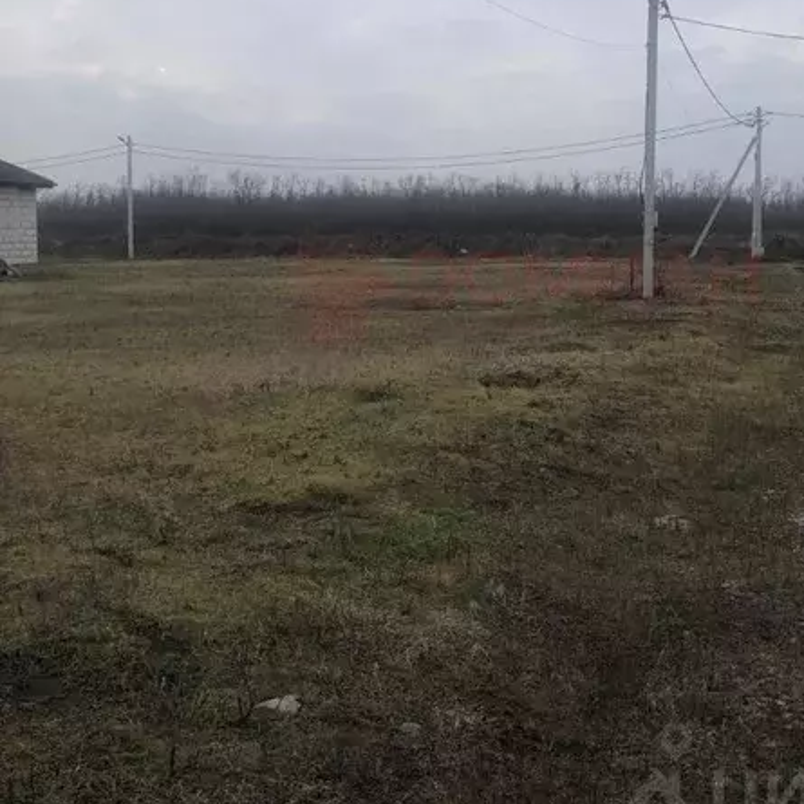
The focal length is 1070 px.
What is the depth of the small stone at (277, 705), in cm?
342.0
